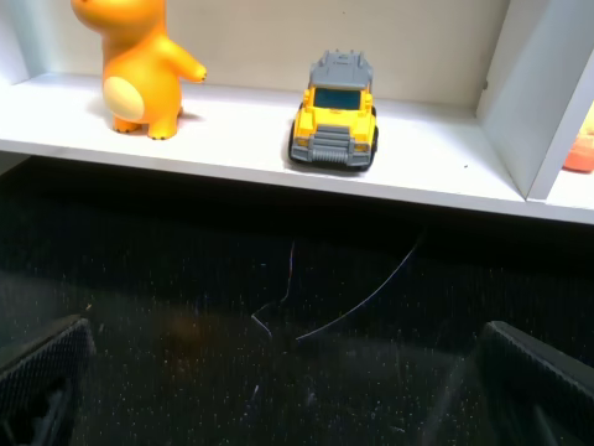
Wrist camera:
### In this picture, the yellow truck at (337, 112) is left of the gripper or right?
right

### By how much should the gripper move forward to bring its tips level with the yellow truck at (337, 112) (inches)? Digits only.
8.1

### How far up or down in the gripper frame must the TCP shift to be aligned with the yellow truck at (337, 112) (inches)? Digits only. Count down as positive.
-0.8

